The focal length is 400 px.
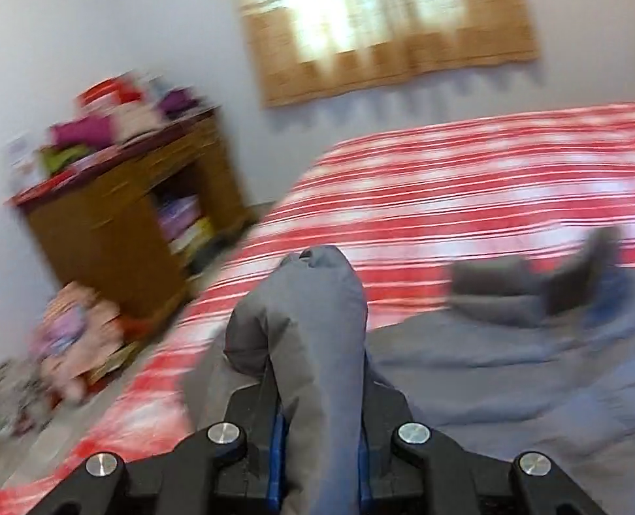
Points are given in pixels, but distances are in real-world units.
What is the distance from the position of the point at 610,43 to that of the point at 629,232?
75.48 inches

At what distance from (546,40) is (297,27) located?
1.34 metres

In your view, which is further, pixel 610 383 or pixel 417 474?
pixel 610 383

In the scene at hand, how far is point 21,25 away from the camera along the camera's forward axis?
1.44 metres

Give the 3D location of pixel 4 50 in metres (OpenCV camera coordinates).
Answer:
(-1.585, -1.045, 1.365)

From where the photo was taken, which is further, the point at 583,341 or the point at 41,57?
the point at 41,57

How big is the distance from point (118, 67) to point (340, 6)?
145.2 cm

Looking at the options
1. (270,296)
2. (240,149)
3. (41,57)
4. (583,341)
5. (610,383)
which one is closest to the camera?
(270,296)

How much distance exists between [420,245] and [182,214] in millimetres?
1636

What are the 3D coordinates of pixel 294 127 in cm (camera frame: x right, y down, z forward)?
(-13.4, -75.5, 225.0)

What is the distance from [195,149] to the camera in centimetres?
202.2

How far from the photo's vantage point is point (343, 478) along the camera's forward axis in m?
0.07

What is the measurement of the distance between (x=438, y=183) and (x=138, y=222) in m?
1.29

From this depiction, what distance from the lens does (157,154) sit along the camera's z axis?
1.74 meters

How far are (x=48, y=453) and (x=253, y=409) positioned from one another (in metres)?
1.61

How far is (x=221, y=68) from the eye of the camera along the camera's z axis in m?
2.15

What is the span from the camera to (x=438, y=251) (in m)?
0.55

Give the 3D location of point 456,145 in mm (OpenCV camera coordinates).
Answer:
(367, -293, 981)

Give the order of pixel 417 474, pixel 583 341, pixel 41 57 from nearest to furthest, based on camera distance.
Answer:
1. pixel 417 474
2. pixel 583 341
3. pixel 41 57

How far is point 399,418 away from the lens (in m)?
0.08

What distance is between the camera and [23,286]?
150.5cm

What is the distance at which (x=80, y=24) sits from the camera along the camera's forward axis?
1.82 m

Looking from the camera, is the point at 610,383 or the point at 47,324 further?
the point at 47,324
